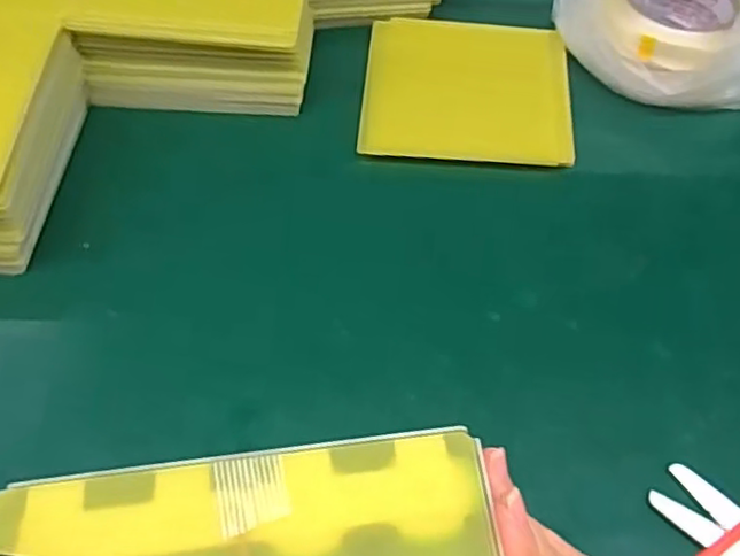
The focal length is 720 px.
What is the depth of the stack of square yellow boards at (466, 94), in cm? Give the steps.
Opposite edges: (363, 86), (570, 99)
Real span ≈ 15.0 cm
Span in pixels = √((570 - 363)² + (99 - 86)²) = 207 px
Distance = focal length · real span / span in pixels = 720 · 15.0 / 207 = 52.2 cm
